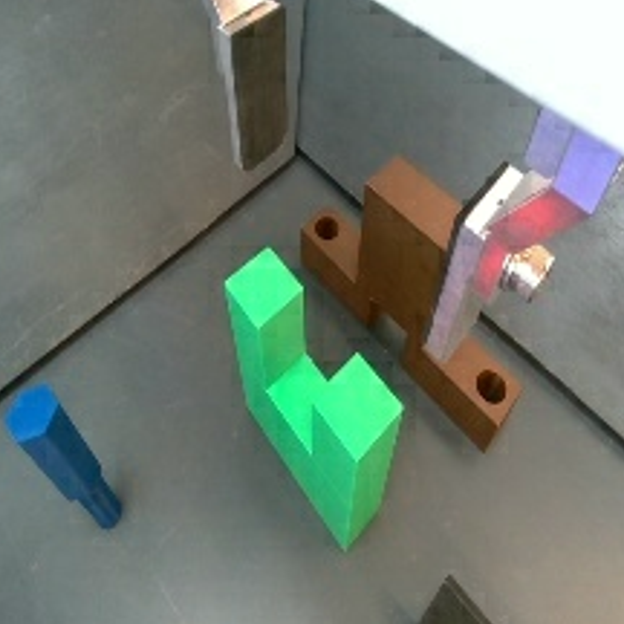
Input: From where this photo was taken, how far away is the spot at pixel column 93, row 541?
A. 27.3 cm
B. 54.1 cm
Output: A
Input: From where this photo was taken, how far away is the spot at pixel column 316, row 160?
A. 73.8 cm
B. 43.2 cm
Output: B
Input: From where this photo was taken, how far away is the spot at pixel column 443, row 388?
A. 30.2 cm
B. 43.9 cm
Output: A
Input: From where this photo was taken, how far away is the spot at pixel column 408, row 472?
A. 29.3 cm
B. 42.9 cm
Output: A
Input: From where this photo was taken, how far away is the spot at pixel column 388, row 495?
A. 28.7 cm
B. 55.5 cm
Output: A
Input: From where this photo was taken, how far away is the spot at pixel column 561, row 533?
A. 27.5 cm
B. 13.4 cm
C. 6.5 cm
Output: A
